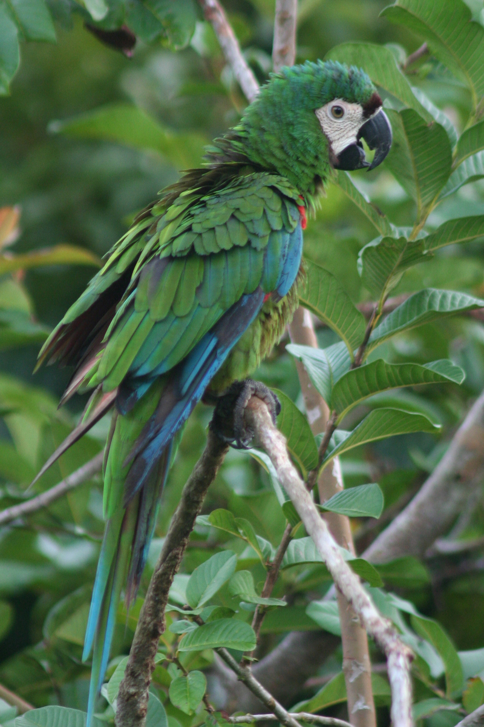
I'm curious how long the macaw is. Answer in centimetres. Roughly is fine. 45 cm
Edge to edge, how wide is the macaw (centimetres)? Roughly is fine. 12 cm
